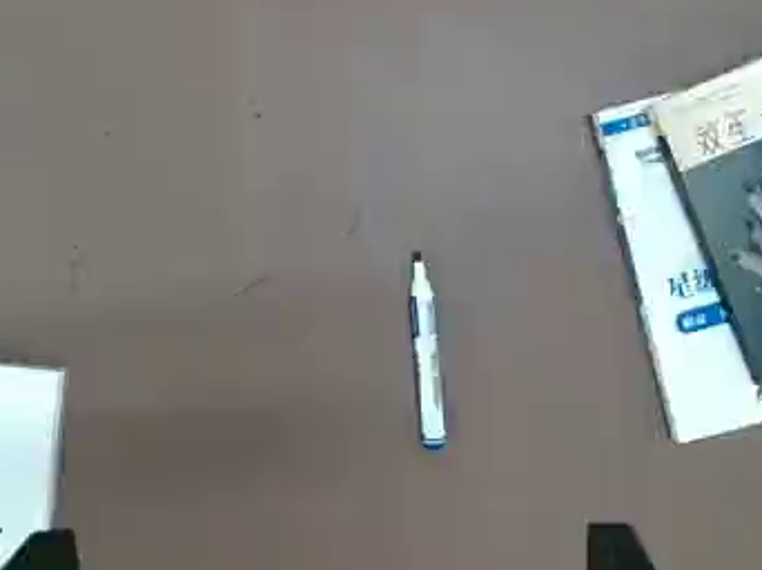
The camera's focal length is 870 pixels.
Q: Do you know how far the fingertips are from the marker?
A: 44.3 cm
